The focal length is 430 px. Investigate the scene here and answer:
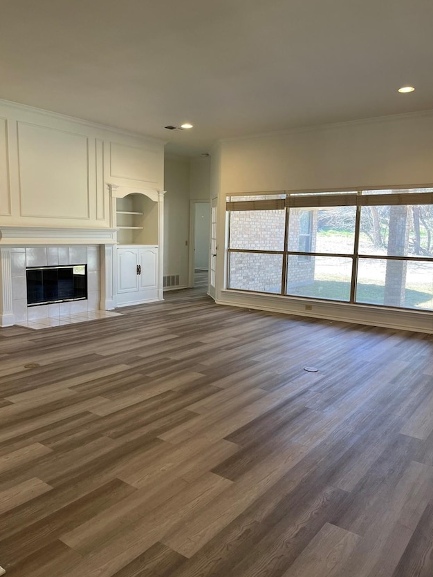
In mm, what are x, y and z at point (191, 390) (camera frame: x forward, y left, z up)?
(3602, 213, -865)

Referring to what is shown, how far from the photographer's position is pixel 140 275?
781cm

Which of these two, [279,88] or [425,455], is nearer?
[425,455]

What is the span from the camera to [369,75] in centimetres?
445

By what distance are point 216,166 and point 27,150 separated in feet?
11.0

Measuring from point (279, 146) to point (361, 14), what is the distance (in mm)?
3821

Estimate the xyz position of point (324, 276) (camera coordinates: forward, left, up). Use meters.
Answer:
(6.88, -1.73, 0.19)

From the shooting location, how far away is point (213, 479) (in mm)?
2336

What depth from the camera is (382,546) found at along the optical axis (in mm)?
1858

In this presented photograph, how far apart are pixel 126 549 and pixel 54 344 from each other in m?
3.57

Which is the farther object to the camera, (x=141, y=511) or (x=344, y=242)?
(x=344, y=242)

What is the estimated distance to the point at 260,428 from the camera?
9.64 feet

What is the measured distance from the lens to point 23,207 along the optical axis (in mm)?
5959

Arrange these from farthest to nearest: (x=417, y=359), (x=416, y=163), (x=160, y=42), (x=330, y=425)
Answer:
(x=416, y=163), (x=417, y=359), (x=160, y=42), (x=330, y=425)

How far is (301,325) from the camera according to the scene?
6.25 m

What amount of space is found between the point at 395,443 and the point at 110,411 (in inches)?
78.8

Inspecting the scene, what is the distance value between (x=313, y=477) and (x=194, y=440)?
79 centimetres

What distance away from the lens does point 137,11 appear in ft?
10.7

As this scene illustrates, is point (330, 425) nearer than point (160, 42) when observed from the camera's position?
Yes

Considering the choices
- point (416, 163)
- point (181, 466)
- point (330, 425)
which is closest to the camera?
point (181, 466)

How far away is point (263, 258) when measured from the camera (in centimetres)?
755

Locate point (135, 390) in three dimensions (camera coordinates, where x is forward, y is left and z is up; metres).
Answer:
(3.60, 0.68, -0.86)

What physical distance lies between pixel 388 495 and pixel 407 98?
186 inches
